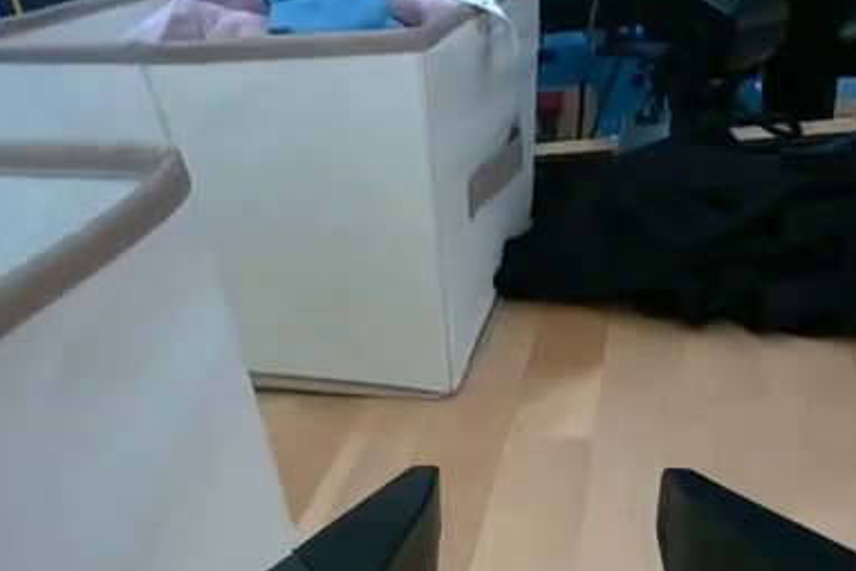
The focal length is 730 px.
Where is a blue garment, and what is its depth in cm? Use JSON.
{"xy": [319, 3], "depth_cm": 42.5}
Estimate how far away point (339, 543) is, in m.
0.078
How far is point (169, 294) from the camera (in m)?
0.184
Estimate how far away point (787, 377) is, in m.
0.417
